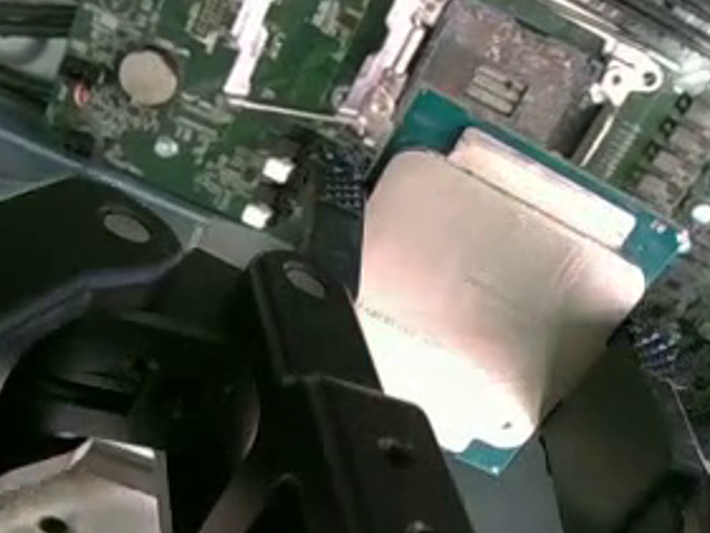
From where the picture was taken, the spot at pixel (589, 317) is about 0.146 metres away.
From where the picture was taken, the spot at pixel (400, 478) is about 0.083 metres away.
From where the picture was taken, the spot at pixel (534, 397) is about 0.153 metres away.
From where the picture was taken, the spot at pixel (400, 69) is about 0.356 metres away.
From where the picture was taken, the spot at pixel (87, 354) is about 0.100 metres away.
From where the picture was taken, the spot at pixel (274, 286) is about 0.108 metres away.
